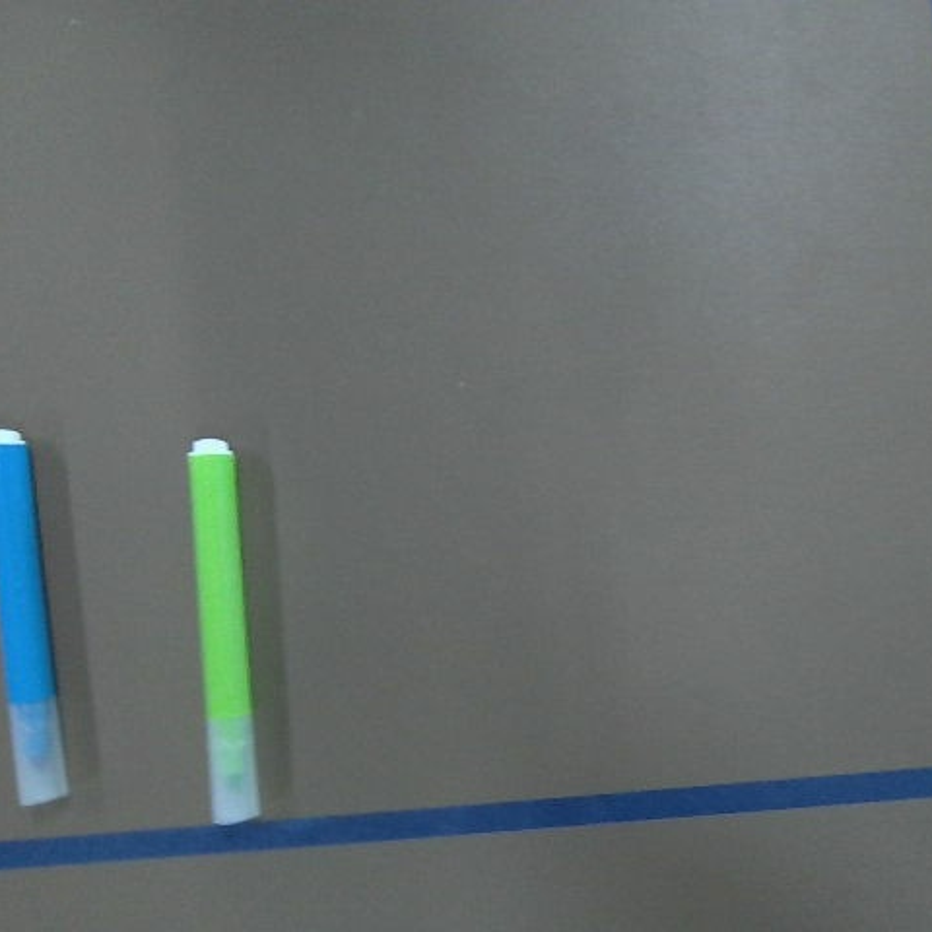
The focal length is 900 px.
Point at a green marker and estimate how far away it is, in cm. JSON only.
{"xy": [210, 461], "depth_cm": 31.8}
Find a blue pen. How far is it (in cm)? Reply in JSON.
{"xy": [4, 451], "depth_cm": 32.4}
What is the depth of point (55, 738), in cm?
32.6
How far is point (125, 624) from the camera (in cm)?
32.9
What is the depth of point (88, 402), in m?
0.337
